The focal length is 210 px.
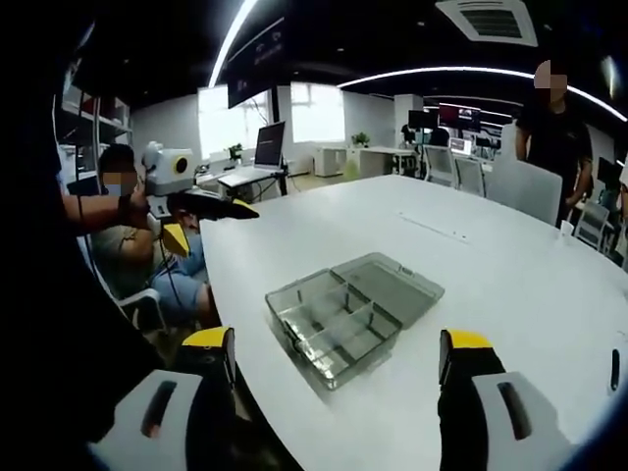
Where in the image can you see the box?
[329,326]

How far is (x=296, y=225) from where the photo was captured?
63.0 cm

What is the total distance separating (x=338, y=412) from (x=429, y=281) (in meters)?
0.25

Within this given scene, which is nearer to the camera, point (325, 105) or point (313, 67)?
point (313, 67)

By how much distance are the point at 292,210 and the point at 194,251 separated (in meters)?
0.60

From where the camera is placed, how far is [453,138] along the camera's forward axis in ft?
7.93

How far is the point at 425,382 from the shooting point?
18.9 cm

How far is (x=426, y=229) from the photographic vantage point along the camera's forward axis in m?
0.56

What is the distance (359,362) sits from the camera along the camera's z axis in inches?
7.55

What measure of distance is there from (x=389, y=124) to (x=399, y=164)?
284.9 centimetres

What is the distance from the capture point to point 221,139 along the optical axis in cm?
380.8

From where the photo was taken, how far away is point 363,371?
0.715 feet

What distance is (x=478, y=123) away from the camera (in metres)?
2.03

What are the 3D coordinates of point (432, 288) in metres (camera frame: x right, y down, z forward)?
(0.172, 0.084, 0.310)

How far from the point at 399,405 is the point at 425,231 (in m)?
0.48

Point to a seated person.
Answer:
(118, 231)

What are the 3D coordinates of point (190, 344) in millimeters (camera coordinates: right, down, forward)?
(-68, 52, 75)

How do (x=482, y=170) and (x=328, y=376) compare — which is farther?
(x=482, y=170)
